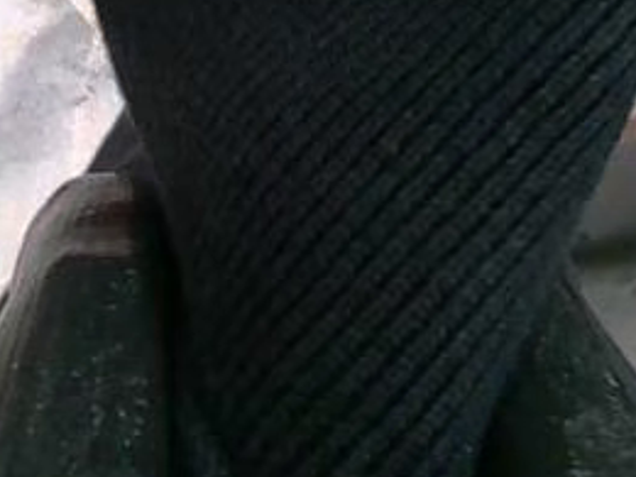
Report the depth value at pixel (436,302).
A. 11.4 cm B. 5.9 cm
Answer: B
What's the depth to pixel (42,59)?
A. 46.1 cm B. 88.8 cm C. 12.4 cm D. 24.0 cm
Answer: B
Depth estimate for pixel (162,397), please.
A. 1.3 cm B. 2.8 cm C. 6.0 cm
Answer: C
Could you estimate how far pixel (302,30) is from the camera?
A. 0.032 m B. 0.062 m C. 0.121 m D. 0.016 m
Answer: B
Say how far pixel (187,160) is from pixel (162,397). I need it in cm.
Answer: 1.6 cm.
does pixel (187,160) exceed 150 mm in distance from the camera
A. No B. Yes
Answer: A
